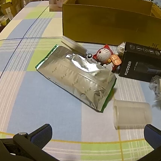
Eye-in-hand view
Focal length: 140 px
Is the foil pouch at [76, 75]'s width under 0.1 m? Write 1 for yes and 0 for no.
1

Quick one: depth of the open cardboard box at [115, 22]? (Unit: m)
0.369

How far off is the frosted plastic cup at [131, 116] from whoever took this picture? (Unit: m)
0.256

